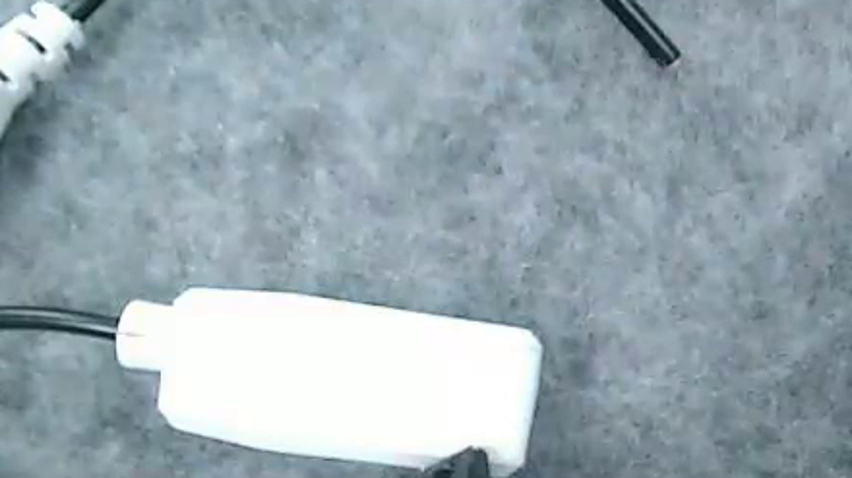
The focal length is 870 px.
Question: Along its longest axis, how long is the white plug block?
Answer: 63 millimeters

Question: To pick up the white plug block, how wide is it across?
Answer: 23 millimeters

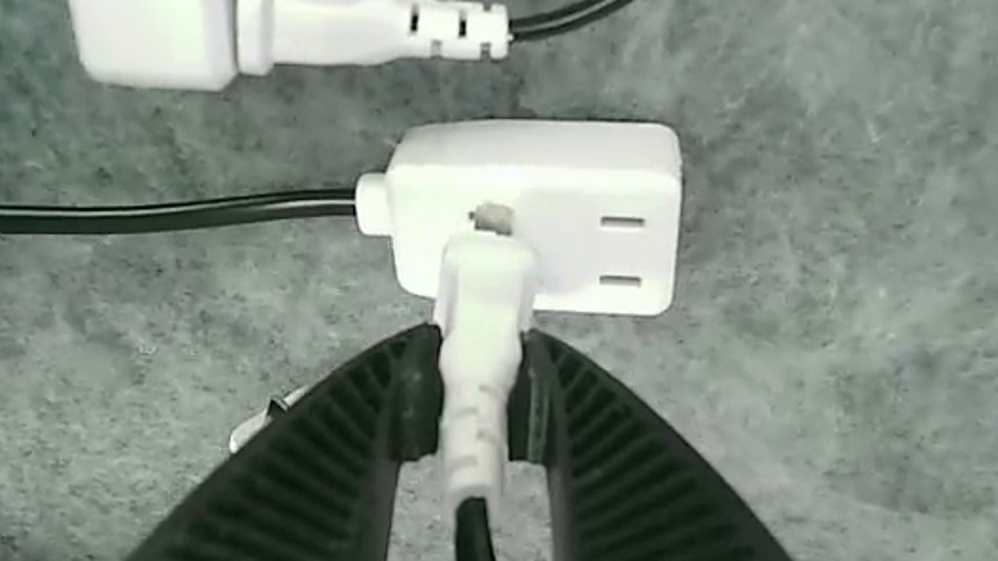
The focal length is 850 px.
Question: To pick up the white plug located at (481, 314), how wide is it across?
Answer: 11 millimeters

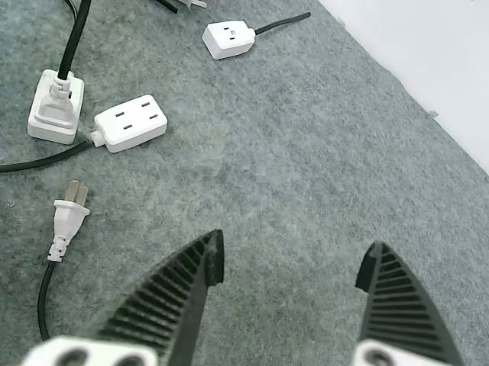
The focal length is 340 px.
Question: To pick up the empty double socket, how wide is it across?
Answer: 33 millimeters

